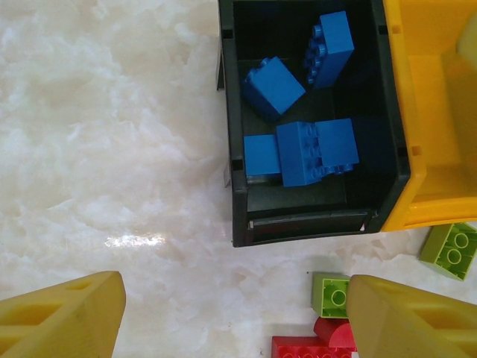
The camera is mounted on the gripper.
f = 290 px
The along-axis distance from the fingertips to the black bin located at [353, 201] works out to 15 centimeters.
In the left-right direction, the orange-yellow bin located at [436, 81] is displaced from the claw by 20 centimeters to the right.
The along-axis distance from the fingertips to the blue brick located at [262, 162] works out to 15 centimeters.
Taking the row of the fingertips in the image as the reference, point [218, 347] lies below it.
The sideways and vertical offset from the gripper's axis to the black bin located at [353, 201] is 10 centimeters to the right and 6 centimeters down.
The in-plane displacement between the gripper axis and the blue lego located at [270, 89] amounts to 3 centimeters to the right and 3 centimeters up.
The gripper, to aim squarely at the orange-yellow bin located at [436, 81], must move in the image up.
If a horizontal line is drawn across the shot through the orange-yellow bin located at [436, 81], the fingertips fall below it.
